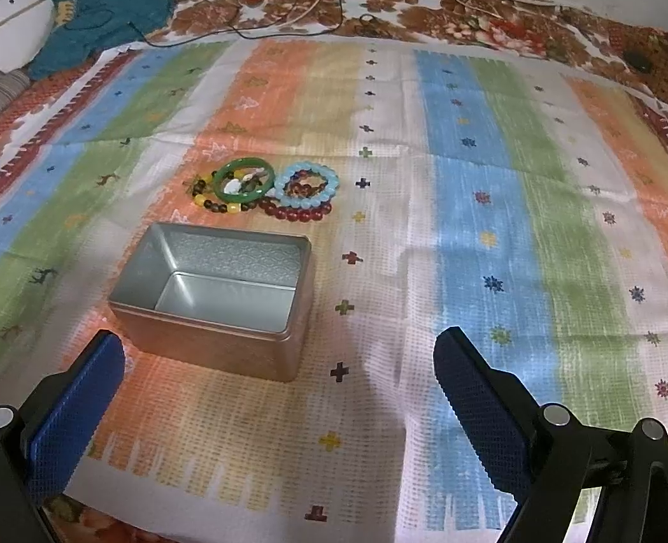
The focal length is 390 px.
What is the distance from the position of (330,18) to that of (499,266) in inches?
28.69

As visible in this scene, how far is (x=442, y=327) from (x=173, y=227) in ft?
0.796

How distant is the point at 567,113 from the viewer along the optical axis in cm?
56.4

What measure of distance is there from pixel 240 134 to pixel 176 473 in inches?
16.79

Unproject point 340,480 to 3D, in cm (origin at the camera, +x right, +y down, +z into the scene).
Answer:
(0.8, 13.9, 23.5)

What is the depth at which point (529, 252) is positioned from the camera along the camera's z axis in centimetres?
38.0

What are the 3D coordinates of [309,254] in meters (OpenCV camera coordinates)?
(-0.018, -0.013, 0.292)

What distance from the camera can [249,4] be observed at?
2.731 ft

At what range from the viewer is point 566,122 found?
0.545 metres

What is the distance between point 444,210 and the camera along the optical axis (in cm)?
40.9

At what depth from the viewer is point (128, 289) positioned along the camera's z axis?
10.92 inches

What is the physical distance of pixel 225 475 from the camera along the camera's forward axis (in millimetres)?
236

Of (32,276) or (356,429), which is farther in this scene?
(32,276)

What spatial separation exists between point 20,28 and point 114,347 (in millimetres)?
1260

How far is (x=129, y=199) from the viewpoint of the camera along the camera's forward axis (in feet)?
1.353

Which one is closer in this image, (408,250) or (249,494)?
(249,494)

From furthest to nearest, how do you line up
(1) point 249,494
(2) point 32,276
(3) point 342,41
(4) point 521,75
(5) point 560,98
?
(3) point 342,41 > (4) point 521,75 > (5) point 560,98 > (2) point 32,276 > (1) point 249,494
